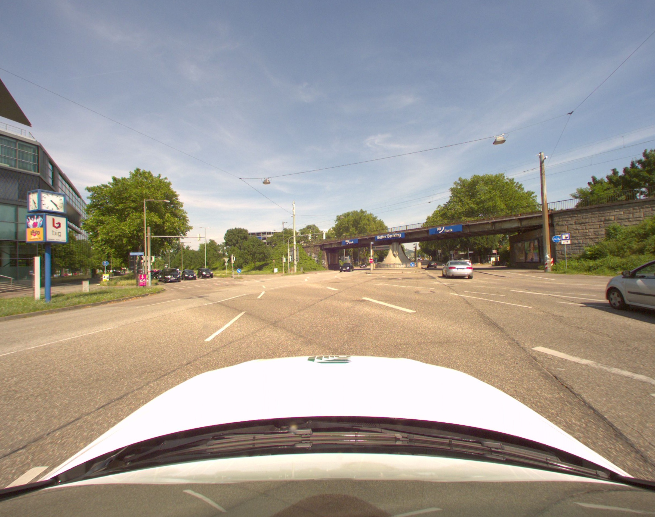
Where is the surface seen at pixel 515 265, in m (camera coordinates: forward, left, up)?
(38.40, -27.18, -0.95)

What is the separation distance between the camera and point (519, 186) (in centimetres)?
6977

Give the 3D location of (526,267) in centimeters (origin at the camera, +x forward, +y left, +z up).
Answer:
(3445, -2583, -109)

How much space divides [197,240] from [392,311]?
3262cm

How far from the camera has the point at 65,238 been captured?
12937 mm

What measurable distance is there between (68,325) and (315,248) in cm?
5824

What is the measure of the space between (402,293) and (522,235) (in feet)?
113

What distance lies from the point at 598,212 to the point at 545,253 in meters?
6.60

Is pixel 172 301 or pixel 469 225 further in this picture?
pixel 469 225

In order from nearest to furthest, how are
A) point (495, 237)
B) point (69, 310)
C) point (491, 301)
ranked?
point (491, 301) < point (69, 310) < point (495, 237)

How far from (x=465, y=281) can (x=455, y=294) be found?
7.97 meters

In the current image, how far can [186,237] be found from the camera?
3191 centimetres

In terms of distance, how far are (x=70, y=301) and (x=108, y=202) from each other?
28388 millimetres

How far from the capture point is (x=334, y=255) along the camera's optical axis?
67790 mm

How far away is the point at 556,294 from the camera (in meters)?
9.67

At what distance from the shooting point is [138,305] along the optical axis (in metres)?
11.2

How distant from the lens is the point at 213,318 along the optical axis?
7.07 meters

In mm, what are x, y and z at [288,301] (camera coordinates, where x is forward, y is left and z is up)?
(9418, 1385, -1506)

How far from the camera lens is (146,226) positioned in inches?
1311

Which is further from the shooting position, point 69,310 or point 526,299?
point 69,310

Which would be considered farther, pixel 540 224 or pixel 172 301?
pixel 540 224

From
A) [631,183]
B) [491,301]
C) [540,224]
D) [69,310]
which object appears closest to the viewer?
[491,301]

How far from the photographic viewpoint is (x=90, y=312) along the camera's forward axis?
386 inches
